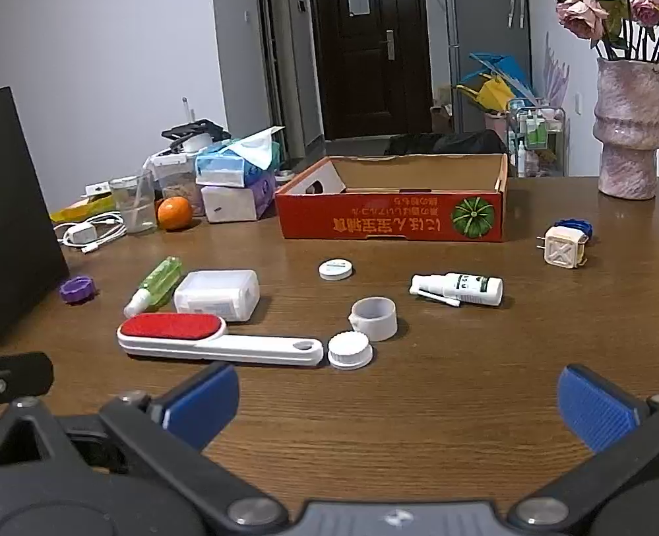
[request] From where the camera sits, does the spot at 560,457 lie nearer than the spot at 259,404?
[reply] yes
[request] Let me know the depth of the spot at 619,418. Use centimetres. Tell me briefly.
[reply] The depth is 9.0 cm.
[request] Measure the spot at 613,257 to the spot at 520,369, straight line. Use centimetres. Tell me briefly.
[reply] Straight line: 26.2 cm.
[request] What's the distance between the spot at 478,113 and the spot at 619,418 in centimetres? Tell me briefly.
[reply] I'd say 323.6 cm.
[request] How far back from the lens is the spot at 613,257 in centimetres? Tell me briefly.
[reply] The depth is 53.9 cm.
